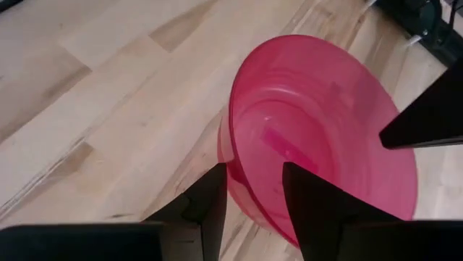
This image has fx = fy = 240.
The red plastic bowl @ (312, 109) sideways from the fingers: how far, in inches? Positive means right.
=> 1.7
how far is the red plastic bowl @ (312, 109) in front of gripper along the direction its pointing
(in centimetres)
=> 6.2
